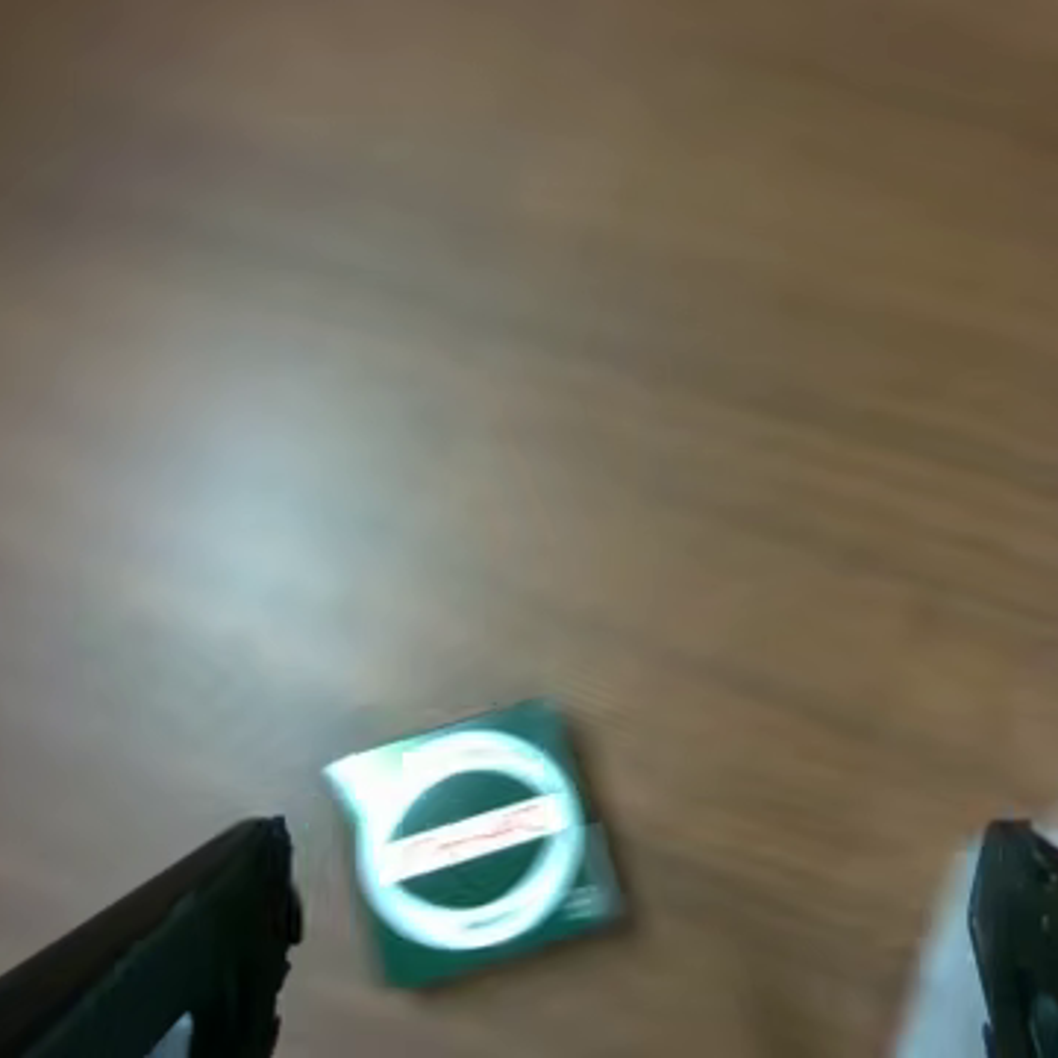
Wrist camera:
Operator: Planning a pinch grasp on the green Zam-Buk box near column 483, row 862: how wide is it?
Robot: My estimate is 6.4 centimeters.
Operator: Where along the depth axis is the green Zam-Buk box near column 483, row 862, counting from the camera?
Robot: That's 25.6 centimeters.
